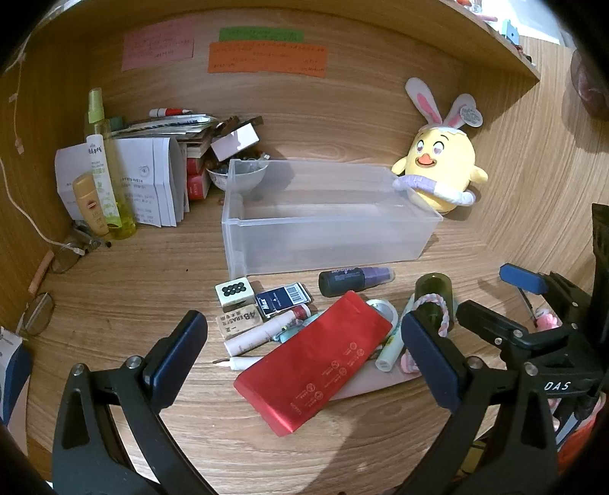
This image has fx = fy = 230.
How far into the scene is point (277, 97), counting from the camera? Tell me briefly.
Answer:
Point (277, 97) appears at a camera distance of 35.6cm.
Not the pixel distance, the real one: how far is point (277, 97) from point (402, 287)? Tell me briefly.
Answer:
Point (277, 97) and point (402, 287) sit about 36.9cm from each other.
For point (436, 387) and point (313, 368), which is farther from the camera? Use a full sentence.
Answer:
Between point (436, 387) and point (313, 368), the object deeper in the scene is point (313, 368).
Is point (402, 287) nearer to the camera than point (303, 53), or the other way round? Use a full sentence.
Answer:
Of point (303, 53) and point (402, 287), the lower depth value goes to point (402, 287).
Estimate how far point (168, 178) lies from point (313, 368) in the physical scene. Tell me briefly.
Answer:
The estimated distance from point (168, 178) to point (313, 368) is 26.8cm.
Give me the depth of point (324, 348). Use a full sentence.
Answer:
From the look of it, point (324, 348) is 16.6cm from the camera.
What distance is there between point (436, 387) and point (303, 53)? Use a full sentence.
Answer:
The direct distance between point (436, 387) and point (303, 53) works out to 46.1cm.
